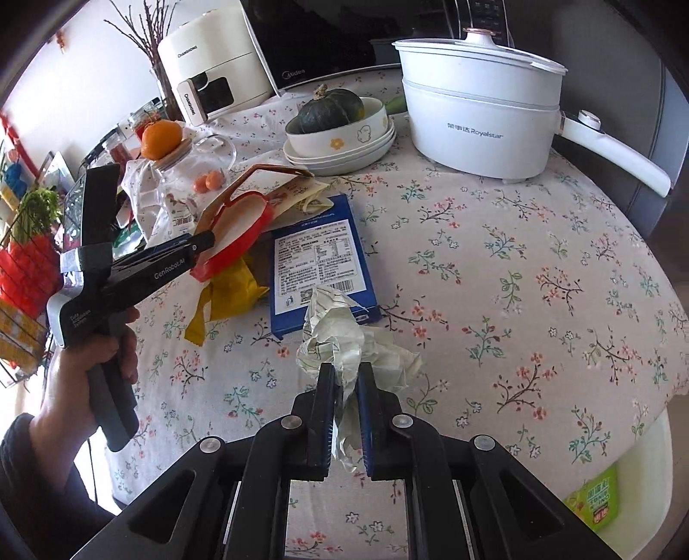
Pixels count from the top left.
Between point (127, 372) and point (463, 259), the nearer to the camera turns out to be point (127, 372).
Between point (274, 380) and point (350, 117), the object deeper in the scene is point (350, 117).
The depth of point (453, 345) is 7.6 inches.
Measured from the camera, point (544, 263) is 8.2 inches away.
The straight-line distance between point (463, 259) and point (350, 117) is 9.5 inches.
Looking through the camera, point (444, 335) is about 7.9 inches away.
